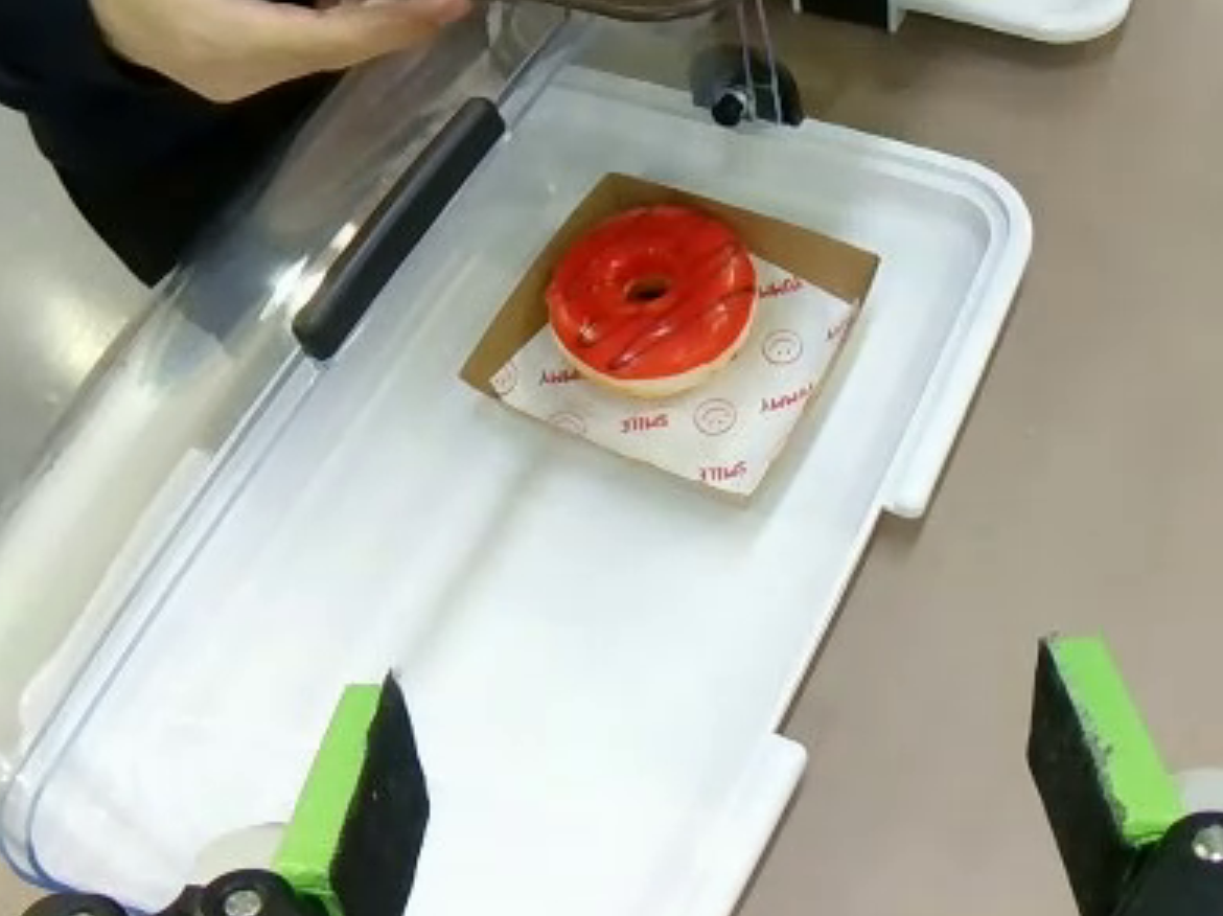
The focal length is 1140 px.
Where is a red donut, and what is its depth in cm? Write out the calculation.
Location: (650, 299)
Edges: (567, 353), (740, 245)
Size in pixels = √((740 − 567)² + (353 − 245)²) = 204 px
True size ≈ 8.9 cm
Depth = focal length × true size / size in pixels = 1140 × 8.9 / 204 = 49.7 cm
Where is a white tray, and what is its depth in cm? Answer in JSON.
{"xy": [603, 628], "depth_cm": 43.9}
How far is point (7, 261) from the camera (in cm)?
198.8
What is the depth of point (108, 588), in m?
0.28
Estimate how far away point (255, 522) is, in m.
0.49
